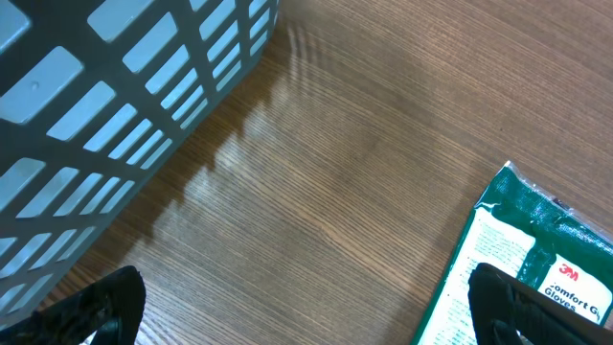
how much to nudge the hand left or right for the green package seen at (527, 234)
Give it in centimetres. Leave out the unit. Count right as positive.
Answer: +18.3
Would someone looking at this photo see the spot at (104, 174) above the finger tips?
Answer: yes
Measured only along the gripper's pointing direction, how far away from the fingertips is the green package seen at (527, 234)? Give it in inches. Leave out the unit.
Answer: 5.4
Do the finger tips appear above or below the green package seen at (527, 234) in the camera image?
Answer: below
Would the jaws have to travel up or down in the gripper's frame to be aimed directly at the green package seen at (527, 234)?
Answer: down
